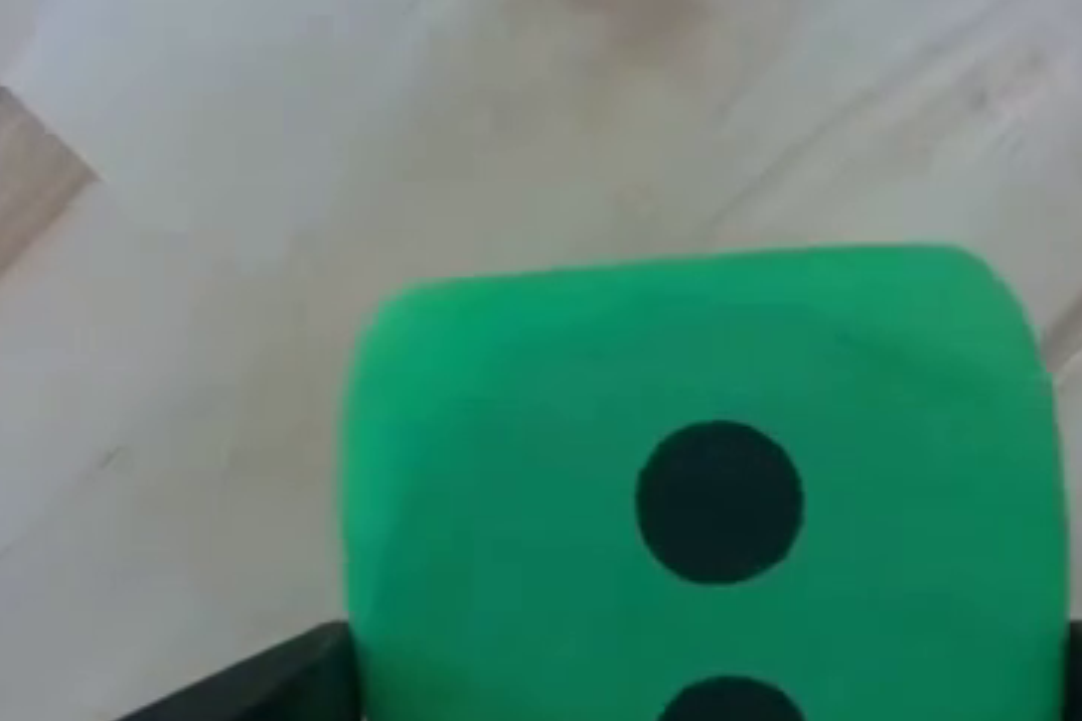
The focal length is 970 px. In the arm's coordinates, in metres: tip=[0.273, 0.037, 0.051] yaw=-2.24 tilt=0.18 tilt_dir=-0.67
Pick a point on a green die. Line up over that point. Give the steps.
Green die: at (707, 513)
Going straight down, the gripper lands at: (714, 656)
Offset right in the picture ≈ -0.001 m
Offset up in the picture ≈ 0.018 m
Picture right, in the arm's axes = (cos(yaw), sin(yaw)) = (cos(-2.24), sin(-2.24)) = (-0.620, -0.784)
Picture up, in the arm's axes = (-sin(yaw), cos(yaw)) = (0.784, -0.620)
Move = offset right × picture right + offset up × picture up = -0.001 × (-0.620, -0.784) + 0.018 × (0.784, -0.620) = (0.015, -0.010) m
New position = tip + move = (0.273, 0.037) + (0.015, -0.010) = (0.288, 0.027) m
Length of the move = √(0.015² + (-0.010)²) = 0.018 m
Lined up before moving (within 0.02 m)? 0.018 < 0.02, so yes
